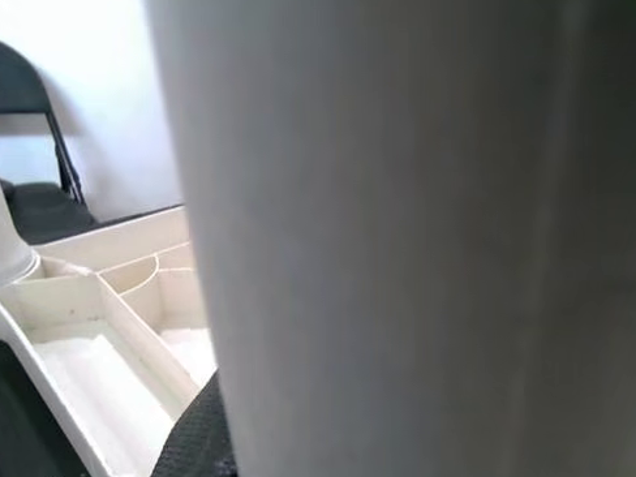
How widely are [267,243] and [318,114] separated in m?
0.014

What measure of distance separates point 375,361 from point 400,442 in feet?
0.035

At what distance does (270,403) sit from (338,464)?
0.011 metres

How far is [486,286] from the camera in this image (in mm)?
48

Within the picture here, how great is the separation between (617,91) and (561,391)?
2.9cm

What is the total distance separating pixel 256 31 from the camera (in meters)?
0.049

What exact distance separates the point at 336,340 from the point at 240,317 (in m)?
0.012

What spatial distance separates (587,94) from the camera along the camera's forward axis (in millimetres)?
43

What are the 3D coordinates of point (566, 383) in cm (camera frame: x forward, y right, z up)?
(5.1, 2.5, -1.5)

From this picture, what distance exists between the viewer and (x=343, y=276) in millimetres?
52

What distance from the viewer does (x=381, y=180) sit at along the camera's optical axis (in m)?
0.048

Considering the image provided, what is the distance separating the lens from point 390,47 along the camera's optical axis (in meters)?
0.045

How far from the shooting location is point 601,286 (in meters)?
0.047

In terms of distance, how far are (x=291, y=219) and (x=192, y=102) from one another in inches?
0.62

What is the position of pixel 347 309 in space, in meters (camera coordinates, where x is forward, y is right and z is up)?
(0.053, 0.003, -0.007)

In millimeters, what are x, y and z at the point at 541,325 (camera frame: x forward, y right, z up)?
(49, 21, -8)

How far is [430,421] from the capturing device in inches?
2.16

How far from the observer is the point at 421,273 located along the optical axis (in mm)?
49
